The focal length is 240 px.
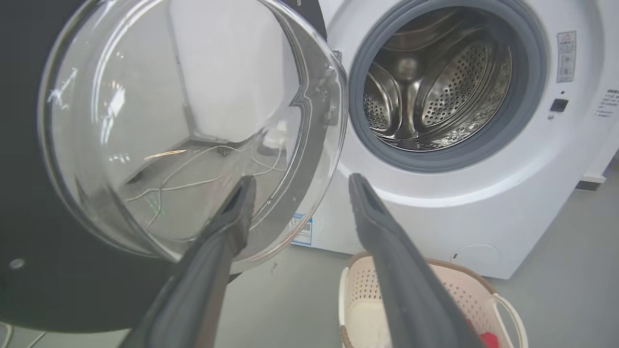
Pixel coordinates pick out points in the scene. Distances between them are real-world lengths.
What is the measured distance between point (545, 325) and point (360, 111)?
0.676m

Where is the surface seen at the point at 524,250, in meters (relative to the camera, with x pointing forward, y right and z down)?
(0.545, 0.520, 0.201)

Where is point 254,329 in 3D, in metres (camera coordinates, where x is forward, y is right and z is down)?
(0.531, -0.122, 0.371)

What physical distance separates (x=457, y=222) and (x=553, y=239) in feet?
1.747

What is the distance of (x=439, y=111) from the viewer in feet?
2.604

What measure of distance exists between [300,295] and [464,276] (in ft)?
1.248

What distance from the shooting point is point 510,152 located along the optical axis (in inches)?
17.95

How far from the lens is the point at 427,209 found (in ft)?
1.772

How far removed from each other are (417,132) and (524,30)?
20.63 inches

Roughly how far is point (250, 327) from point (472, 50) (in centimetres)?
94.8

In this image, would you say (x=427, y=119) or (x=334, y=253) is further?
(x=427, y=119)

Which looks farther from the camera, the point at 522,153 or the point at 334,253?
the point at 334,253

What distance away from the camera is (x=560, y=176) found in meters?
0.438

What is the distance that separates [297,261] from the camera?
0.690 m

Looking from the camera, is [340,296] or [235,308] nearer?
[340,296]

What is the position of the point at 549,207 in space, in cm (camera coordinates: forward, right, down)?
(47.5, 50.8, 8.5)

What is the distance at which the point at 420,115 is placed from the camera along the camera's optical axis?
2.707 feet

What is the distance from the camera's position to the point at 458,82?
0.735m

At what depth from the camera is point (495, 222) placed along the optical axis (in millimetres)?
521

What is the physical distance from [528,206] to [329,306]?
1.629ft

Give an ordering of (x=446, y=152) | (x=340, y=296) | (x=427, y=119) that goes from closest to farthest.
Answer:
(x=340, y=296) → (x=446, y=152) → (x=427, y=119)

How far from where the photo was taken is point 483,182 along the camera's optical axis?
1.630 feet

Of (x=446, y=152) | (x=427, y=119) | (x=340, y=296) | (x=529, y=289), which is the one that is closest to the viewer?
(x=340, y=296)
